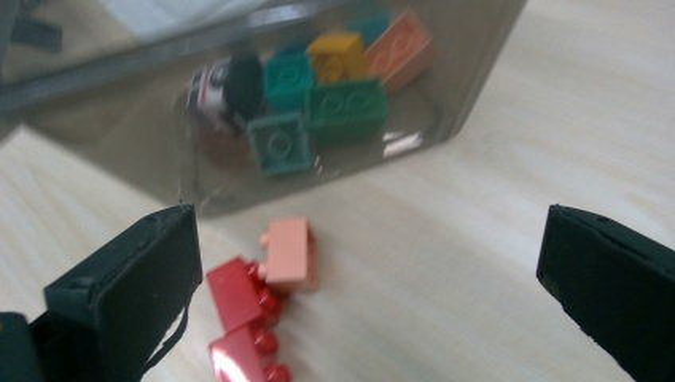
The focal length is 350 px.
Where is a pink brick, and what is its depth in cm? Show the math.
Pixel: (287, 252)
Edges: (285, 218), (285, 290)
Span in pixels = 290 - 218 = 72 px
Physical span ≈ 3.6 cm
Distance from the camera = focal length * physical span / span in pixels = 350 * 3.6 / 72 = 17.5 cm
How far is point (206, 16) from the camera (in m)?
0.305
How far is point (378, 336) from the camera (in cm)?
17.5
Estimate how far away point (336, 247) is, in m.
0.200
